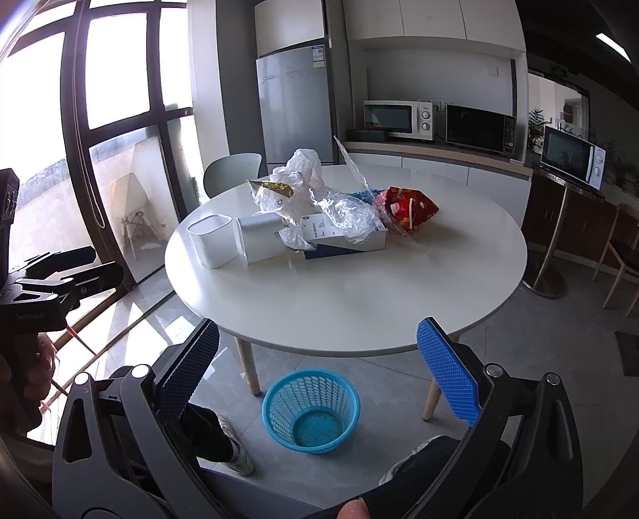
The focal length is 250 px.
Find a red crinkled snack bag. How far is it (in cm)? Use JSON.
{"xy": [407, 208], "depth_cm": 34.7}
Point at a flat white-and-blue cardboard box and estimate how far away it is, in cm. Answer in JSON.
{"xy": [343, 242], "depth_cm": 32.6}
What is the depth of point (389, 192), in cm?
36.2
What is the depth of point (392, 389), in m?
0.812
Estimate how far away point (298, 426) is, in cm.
71.1
